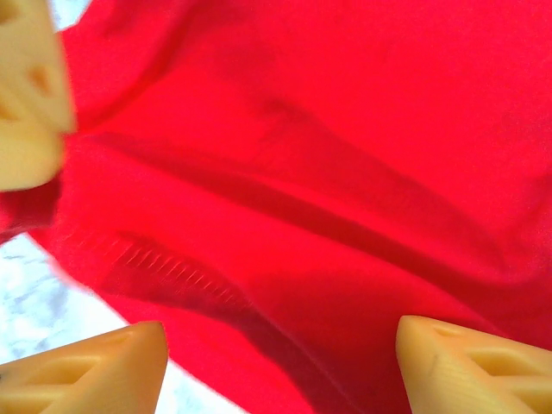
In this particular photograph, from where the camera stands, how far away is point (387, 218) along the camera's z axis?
6.26 inches

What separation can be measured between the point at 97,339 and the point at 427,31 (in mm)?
199

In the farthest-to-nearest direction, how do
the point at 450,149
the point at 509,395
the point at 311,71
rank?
the point at 311,71 → the point at 450,149 → the point at 509,395

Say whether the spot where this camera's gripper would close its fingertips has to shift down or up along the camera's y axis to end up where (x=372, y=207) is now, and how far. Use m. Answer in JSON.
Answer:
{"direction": "up", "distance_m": 0.035}

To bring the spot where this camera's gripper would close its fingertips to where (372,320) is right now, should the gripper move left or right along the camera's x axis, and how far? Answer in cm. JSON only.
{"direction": "right", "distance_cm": 3.1}

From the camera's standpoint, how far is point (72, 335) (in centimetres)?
18.5

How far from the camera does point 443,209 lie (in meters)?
0.155

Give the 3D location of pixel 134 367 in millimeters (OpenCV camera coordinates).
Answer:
(-32, 36, 76)

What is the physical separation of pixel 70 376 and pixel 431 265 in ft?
0.433

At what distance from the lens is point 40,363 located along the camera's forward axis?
0.227 ft

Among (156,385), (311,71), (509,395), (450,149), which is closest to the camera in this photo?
(509,395)

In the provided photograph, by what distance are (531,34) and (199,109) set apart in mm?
175

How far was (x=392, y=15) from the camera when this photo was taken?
0.599 ft

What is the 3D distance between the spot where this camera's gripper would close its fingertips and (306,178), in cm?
9.6

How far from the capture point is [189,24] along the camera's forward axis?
21.0 centimetres

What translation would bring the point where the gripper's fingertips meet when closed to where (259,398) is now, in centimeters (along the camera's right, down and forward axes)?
(-0.9, 4.9, 5.4)

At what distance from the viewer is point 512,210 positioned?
147 millimetres

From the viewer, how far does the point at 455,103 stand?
0.166 m

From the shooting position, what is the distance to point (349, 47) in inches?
7.28

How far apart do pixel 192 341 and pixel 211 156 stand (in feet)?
0.311

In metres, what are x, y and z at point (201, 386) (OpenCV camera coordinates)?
(-0.037, 0.087, 0.162)

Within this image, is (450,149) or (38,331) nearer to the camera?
(450,149)

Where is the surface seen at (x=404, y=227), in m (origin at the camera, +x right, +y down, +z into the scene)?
(0.059, 0.009, 0.156)

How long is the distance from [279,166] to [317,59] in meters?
0.065

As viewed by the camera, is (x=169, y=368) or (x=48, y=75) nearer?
(x=48, y=75)

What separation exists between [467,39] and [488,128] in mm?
50

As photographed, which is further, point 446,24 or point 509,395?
point 446,24
